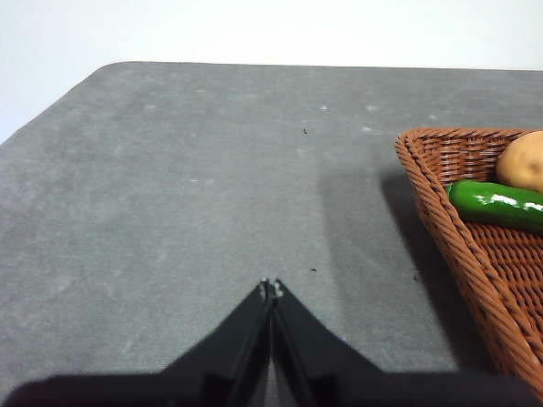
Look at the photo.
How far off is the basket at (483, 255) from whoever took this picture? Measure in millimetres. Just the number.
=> 224
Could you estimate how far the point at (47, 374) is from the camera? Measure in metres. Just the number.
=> 0.228
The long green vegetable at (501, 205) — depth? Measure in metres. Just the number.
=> 0.313
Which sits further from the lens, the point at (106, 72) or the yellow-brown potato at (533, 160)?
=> point at (106, 72)
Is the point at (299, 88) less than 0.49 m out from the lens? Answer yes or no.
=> No.
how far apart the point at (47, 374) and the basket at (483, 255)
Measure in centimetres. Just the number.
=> 24.7
